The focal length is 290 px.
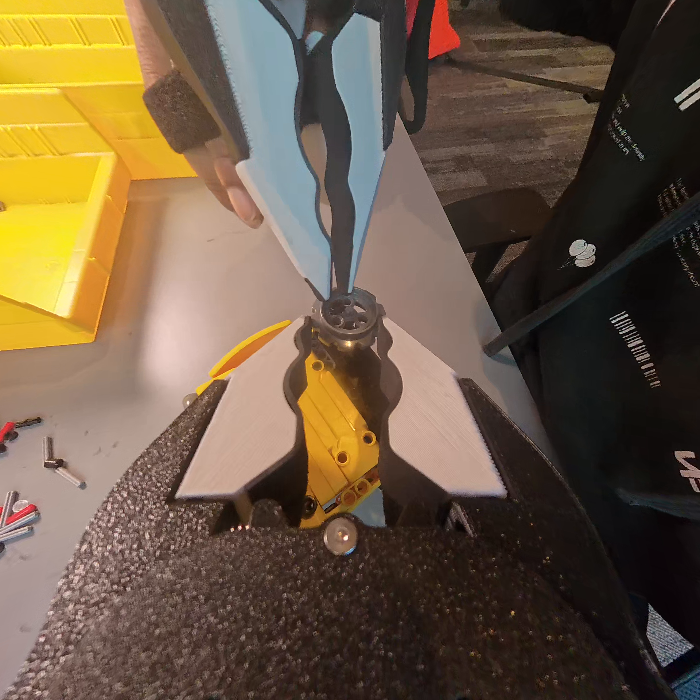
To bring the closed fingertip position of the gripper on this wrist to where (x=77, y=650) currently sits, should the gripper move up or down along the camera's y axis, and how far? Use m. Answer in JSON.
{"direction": "down", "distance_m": 0.057}

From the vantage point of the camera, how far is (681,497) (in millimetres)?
168

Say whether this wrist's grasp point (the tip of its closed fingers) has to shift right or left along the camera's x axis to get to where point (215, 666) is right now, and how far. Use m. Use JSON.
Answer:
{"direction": "left", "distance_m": 0.018}

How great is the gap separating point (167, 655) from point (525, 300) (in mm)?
319

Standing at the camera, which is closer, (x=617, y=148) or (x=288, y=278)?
(x=617, y=148)

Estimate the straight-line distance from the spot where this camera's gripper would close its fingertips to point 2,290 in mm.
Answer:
366

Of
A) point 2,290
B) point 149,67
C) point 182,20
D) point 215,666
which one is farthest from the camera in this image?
point 2,290

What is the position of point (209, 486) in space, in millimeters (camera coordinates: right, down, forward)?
(-31, 30, 64)

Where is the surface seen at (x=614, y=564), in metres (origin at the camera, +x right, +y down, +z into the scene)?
(0.198, 0.161, 0.220)

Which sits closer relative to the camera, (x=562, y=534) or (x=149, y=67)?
(x=562, y=534)

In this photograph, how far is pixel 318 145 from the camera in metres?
0.331

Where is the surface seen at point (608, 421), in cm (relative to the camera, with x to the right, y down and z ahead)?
(17.9, 5.0, 20.4)

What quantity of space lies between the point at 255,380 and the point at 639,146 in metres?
0.254

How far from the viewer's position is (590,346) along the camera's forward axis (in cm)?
21.2

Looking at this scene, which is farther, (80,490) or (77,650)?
(80,490)

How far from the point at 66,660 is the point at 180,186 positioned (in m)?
0.434

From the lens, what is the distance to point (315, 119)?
0.422 feet

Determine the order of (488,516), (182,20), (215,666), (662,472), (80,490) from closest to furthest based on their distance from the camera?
(215,666), (488,516), (182,20), (662,472), (80,490)

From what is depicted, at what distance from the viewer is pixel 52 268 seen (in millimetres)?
300

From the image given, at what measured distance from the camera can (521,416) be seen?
262mm

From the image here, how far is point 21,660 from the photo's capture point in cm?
18.4

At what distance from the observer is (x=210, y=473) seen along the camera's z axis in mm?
67

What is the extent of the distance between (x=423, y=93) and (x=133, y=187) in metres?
0.860

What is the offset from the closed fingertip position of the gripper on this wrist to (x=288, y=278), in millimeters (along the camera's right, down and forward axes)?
(-65, -62, 160)

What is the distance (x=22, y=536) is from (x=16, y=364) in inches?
5.70

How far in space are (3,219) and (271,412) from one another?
46.0cm

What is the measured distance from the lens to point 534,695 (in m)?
0.037
